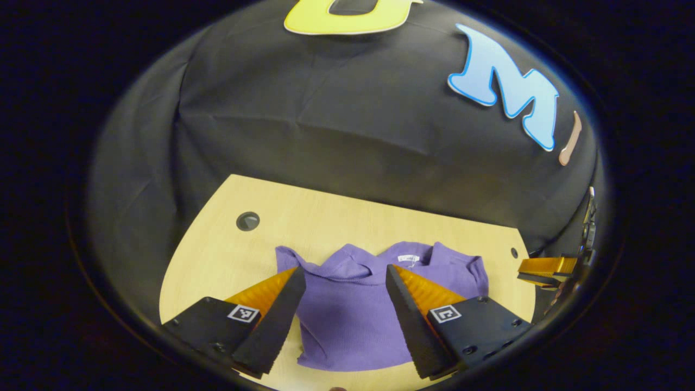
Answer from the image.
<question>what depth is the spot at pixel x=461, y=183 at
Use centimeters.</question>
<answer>41.9 cm</answer>
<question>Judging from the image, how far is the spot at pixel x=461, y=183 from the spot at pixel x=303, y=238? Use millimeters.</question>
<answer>453 mm</answer>
